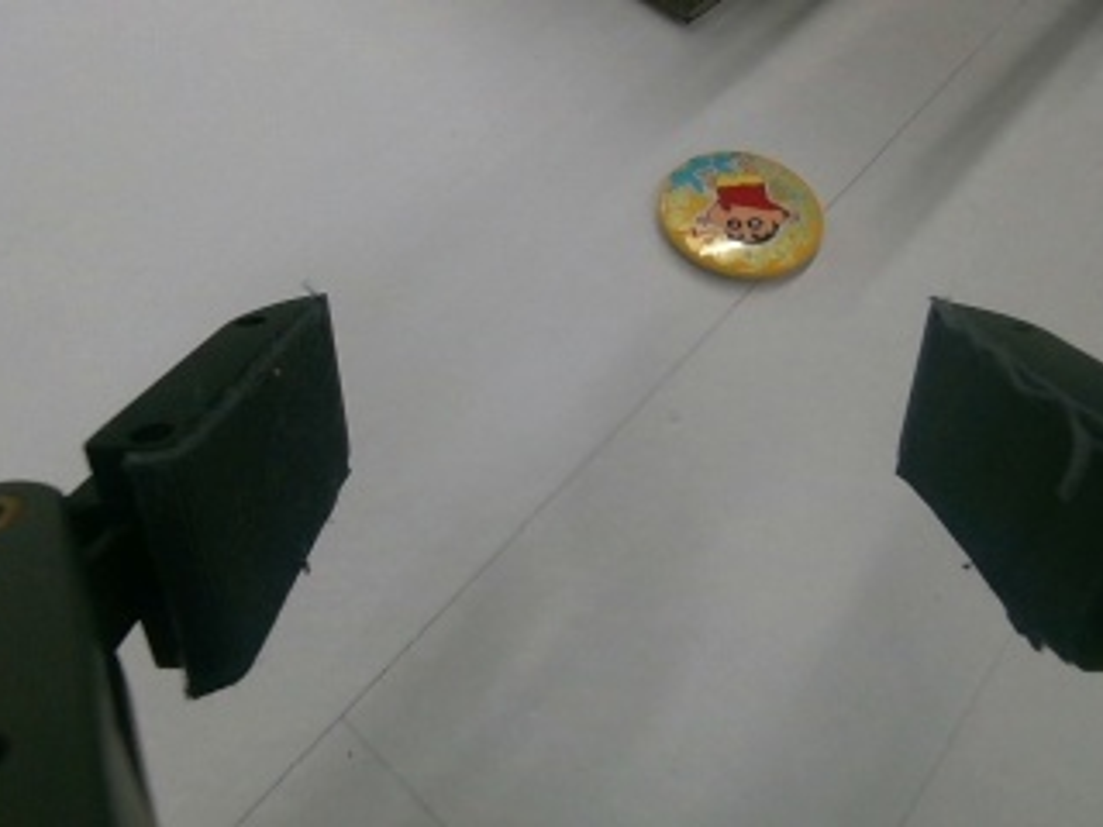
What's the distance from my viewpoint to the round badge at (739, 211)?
19.7 cm

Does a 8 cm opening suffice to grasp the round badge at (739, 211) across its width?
Yes

